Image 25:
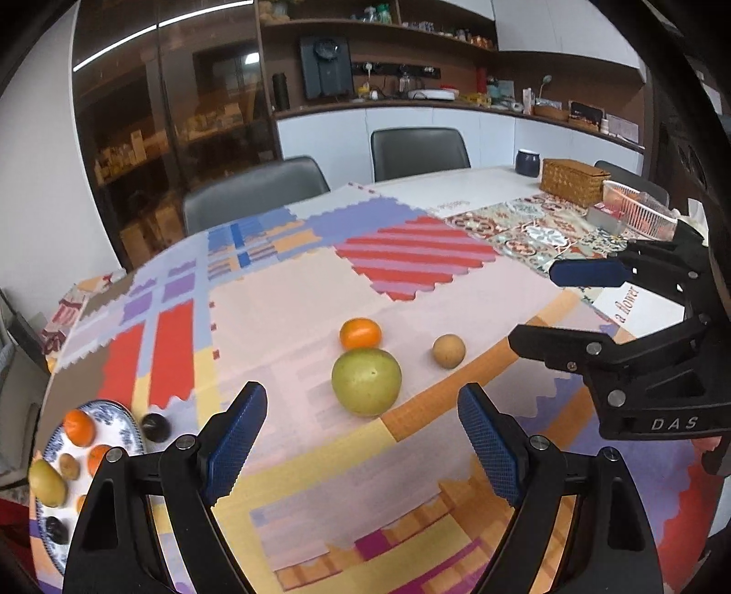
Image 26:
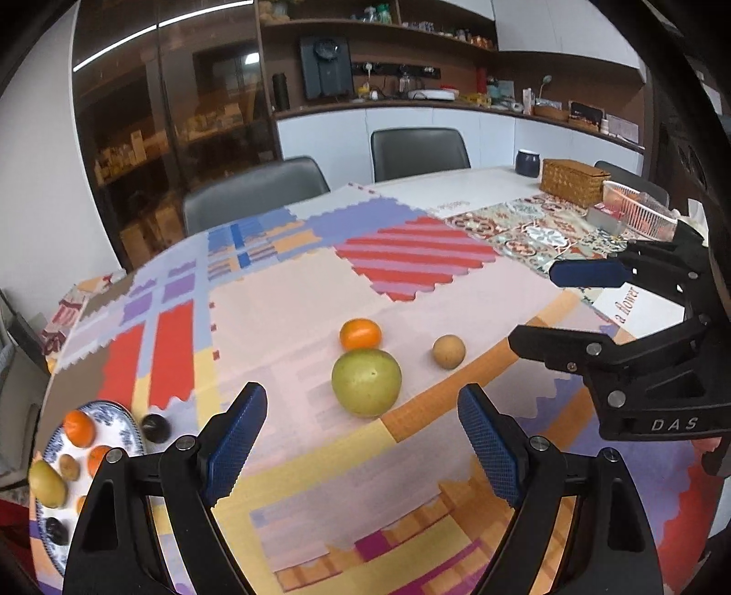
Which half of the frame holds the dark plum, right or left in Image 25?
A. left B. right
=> A.
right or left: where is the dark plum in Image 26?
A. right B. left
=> B.
